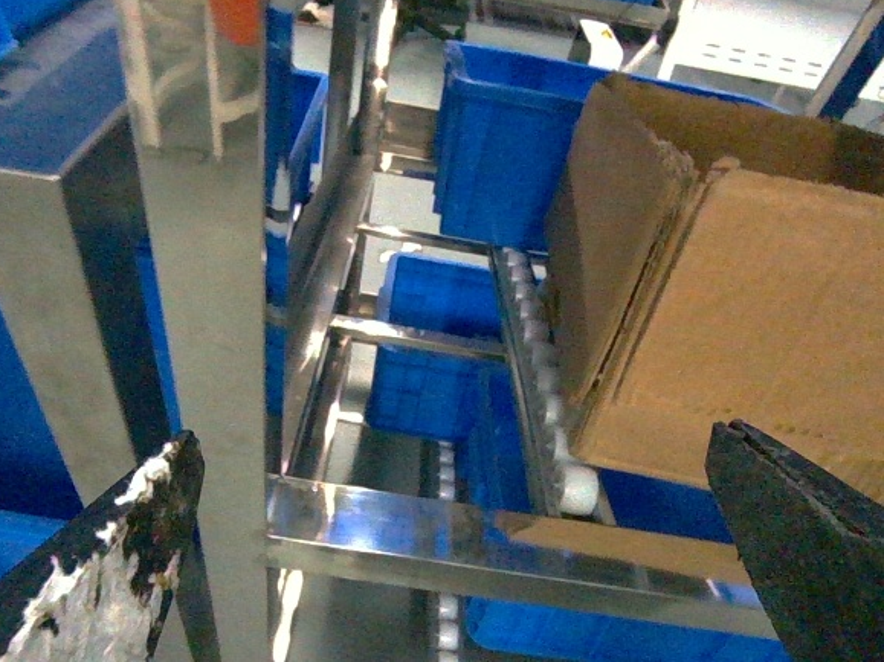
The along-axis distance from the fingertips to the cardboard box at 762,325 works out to 0.205 meters.
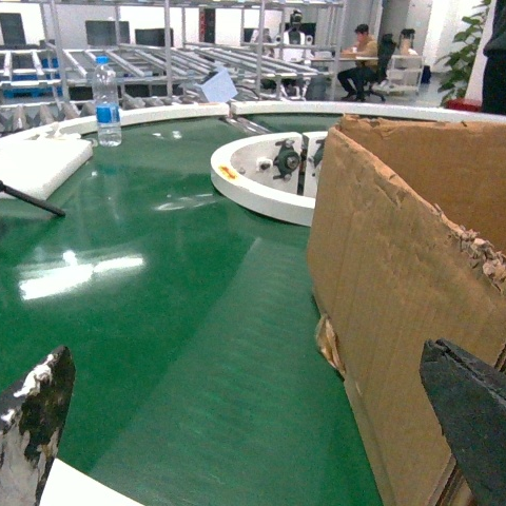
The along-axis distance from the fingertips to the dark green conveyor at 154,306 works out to 0.326 meters.
